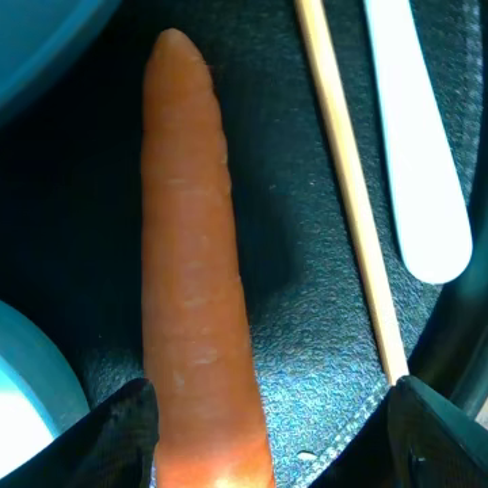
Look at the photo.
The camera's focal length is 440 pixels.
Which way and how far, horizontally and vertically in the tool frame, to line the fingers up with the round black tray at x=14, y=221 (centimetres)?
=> It's 6.9 cm to the left and 2.6 cm up.
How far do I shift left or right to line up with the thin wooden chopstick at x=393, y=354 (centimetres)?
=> Estimate: 3.7 cm to the right.
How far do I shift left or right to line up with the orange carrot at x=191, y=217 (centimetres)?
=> Estimate: 1.8 cm to the left.
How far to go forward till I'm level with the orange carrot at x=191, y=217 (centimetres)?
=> Roughly 2.3 cm ahead of the tips.
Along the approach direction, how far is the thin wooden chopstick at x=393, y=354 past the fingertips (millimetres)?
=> About 33 mm.
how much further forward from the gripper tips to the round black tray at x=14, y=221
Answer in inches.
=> 1.4 in forward.
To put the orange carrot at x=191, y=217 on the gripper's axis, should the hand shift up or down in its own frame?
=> In the gripper frame, pointing straight at the orange carrot at x=191, y=217 requires the gripper to move up.
